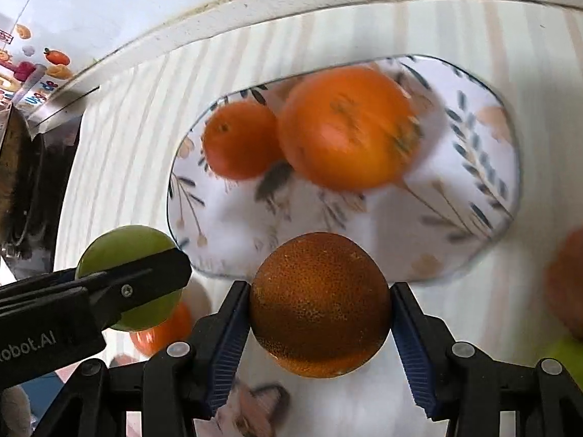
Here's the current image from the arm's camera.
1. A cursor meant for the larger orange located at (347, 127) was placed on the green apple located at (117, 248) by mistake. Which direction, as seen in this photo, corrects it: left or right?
right
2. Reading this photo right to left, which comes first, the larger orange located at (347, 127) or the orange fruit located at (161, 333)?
the larger orange
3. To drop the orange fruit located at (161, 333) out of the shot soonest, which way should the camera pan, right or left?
right
